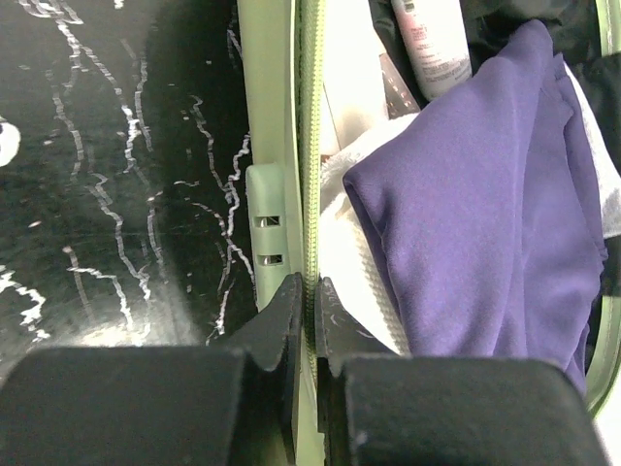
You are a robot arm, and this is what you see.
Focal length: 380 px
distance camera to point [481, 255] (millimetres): 196
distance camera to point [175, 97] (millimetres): 214
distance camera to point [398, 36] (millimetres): 284
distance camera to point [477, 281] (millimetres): 194
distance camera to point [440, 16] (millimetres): 262
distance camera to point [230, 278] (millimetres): 239
